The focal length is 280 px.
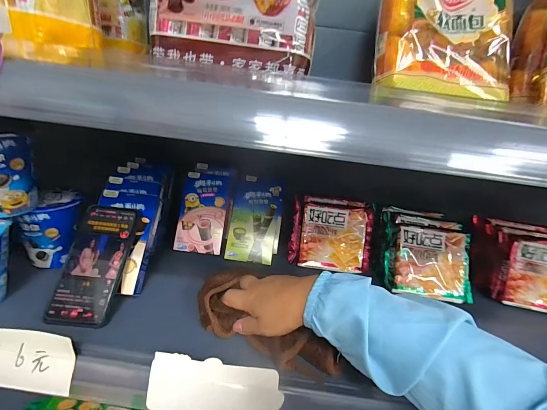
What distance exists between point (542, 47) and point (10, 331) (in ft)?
2.551

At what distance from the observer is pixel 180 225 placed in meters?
0.514

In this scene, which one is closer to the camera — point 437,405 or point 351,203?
point 437,405

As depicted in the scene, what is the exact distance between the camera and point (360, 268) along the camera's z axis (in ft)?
1.705

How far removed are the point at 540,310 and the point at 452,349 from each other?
40.6cm

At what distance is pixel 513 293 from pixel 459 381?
1.217ft

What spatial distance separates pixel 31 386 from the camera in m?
0.306

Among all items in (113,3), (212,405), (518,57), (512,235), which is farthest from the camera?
(512,235)

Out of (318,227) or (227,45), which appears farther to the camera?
(318,227)

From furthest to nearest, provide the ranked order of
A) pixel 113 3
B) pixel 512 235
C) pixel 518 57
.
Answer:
pixel 512 235 > pixel 518 57 > pixel 113 3

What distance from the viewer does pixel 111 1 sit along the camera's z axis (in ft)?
1.135

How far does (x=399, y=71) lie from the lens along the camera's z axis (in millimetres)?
371

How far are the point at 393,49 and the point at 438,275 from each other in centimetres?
36.7

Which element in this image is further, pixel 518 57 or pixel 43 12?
pixel 518 57

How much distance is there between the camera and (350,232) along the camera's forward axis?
1.721 feet

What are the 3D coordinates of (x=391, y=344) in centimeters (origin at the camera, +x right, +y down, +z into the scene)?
(10.8, 12.8, 25.4)

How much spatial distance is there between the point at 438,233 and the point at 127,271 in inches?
20.22

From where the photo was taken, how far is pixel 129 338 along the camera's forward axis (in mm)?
358

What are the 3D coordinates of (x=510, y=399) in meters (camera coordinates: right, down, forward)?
(0.182, 0.149, 0.212)

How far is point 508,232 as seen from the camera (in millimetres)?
512

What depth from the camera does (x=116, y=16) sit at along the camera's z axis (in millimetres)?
352

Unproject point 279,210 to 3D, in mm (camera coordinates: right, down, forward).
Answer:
(12, 10, 534)

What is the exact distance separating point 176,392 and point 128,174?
0.362 metres
